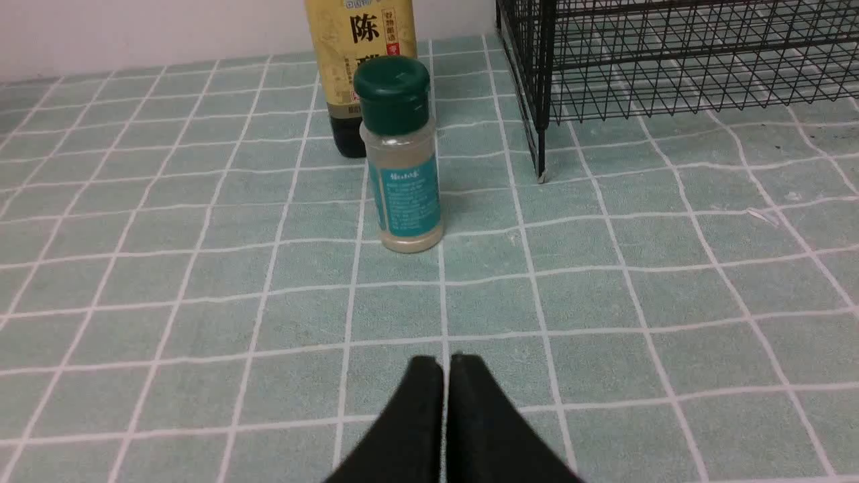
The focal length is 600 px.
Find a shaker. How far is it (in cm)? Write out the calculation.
Location: (402, 154)
Edge pixels: (389, 56), (407, 253)
Apparent size = √((407 − 389)² + (253 − 56)²) = 198 px
Real size ≈ 10.8 cm
Distance = focal length × real size / apparent size = 600 × 10.8 / 198 = 32.7 cm
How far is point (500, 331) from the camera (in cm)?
29.7
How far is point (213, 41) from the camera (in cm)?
54.9
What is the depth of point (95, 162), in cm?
44.4
